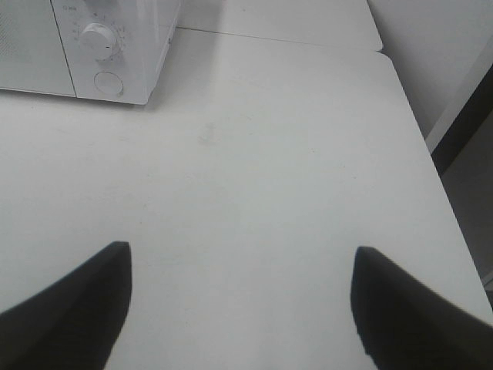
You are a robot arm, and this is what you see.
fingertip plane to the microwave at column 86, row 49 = 14.1 inches.
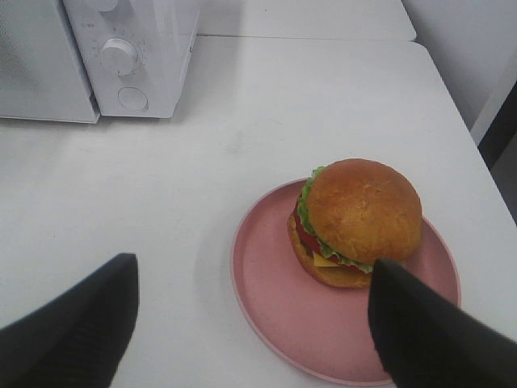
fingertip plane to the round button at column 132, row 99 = 15.8 inches.
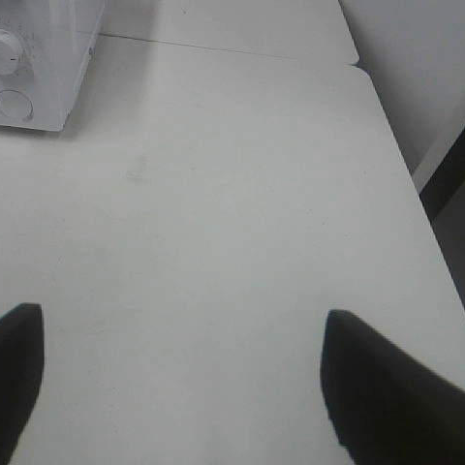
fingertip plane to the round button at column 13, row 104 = 15.5 inches.
